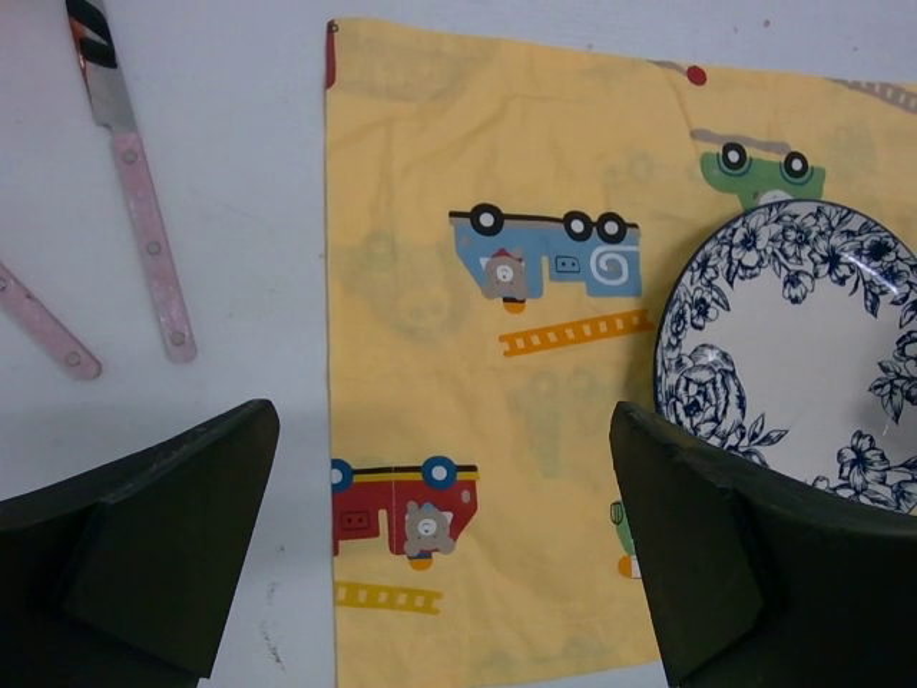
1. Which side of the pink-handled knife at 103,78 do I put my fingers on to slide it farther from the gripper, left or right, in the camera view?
right
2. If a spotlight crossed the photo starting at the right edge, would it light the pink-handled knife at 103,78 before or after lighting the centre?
after
